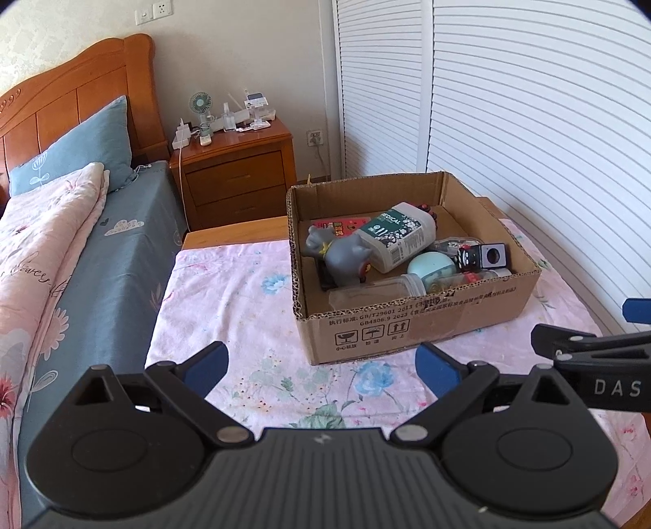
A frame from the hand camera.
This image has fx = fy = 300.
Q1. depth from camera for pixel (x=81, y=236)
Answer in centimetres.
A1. I'd estimate 66.8 centimetres.

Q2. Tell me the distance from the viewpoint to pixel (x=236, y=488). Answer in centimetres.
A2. It's about 4.2 centimetres away.

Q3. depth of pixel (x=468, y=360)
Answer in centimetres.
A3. Pixel (x=468, y=360) sits about 27.6 centimetres away.

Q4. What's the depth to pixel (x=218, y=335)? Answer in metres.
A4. About 0.328 metres.

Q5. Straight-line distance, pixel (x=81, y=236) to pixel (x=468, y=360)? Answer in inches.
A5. Just about 37.5 inches.

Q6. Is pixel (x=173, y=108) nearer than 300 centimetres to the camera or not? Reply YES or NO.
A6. YES.

